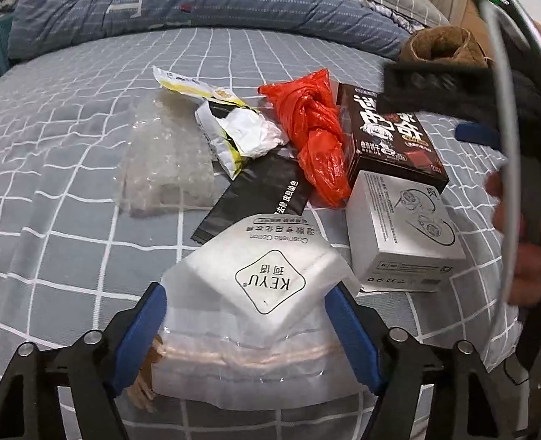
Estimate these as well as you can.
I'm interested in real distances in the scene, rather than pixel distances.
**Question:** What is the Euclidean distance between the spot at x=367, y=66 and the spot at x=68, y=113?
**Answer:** About 685mm

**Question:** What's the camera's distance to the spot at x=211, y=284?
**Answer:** About 104mm

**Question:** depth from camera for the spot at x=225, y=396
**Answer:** About 98mm

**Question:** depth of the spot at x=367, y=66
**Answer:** About 574mm

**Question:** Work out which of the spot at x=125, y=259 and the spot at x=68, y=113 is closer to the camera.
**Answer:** The spot at x=125, y=259

